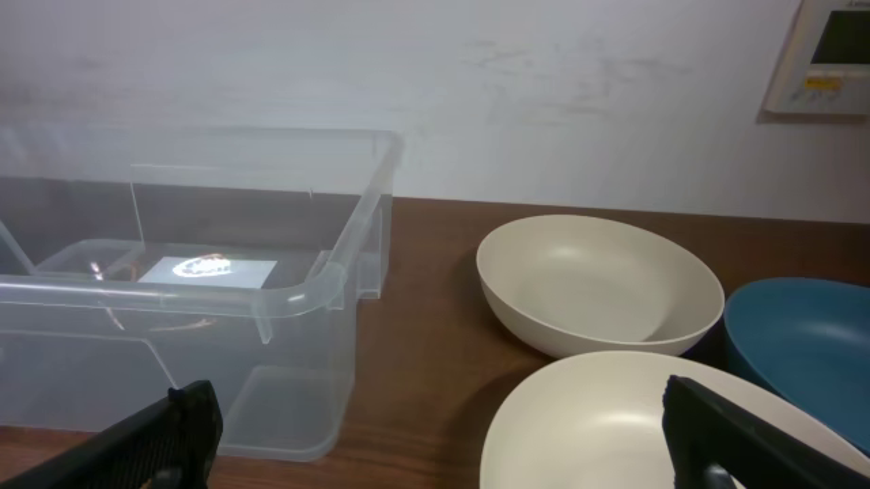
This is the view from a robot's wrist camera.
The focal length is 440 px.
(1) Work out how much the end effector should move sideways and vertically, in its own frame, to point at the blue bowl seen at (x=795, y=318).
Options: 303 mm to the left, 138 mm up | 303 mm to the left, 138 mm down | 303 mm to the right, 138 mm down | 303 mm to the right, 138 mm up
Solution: 303 mm to the right, 138 mm down
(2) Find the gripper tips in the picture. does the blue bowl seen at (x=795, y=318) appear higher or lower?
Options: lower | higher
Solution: higher
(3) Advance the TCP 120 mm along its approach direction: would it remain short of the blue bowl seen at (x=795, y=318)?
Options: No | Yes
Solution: Yes
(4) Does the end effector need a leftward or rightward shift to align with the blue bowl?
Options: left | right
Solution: right
